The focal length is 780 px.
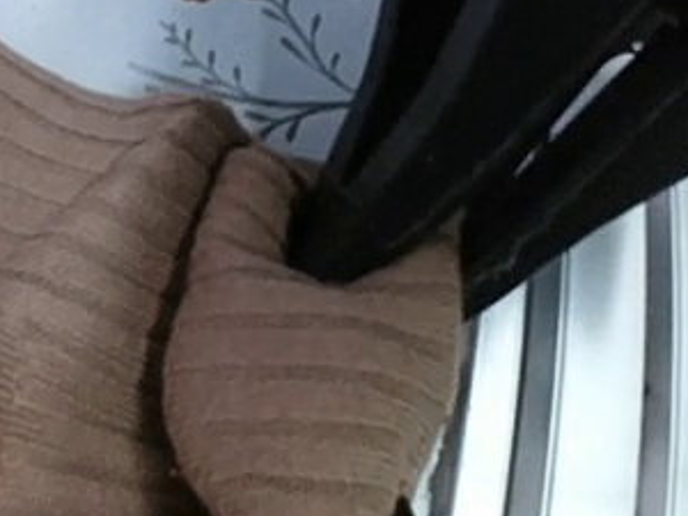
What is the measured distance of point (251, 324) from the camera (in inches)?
3.59

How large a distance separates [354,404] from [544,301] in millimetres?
66

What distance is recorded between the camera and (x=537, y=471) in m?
0.130

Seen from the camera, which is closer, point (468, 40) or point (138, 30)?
point (468, 40)

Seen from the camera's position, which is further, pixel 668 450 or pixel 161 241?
pixel 668 450

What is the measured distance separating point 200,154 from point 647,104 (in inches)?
2.52

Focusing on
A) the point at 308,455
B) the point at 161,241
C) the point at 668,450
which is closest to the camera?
the point at 308,455

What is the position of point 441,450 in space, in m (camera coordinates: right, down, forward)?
(0.016, 0.031, 0.124)

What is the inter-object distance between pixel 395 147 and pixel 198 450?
4.2 cm

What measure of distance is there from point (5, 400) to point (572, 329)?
98 mm

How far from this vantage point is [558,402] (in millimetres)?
135

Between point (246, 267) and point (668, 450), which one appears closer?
point (246, 267)

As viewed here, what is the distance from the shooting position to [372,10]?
0.480ft

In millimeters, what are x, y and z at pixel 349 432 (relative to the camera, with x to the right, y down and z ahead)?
(1, 19, 84)

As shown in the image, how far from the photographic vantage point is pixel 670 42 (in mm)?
89

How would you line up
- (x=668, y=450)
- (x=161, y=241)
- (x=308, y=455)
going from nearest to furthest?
(x=308, y=455)
(x=161, y=241)
(x=668, y=450)

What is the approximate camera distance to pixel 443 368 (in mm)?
95

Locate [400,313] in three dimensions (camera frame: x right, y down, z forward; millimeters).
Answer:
(7, 7, 94)

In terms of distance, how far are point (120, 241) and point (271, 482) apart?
4.2 centimetres

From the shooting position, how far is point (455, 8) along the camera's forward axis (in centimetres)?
11.4

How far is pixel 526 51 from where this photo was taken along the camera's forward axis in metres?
0.081

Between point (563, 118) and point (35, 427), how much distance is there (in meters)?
0.075

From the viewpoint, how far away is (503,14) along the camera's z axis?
0.078 m
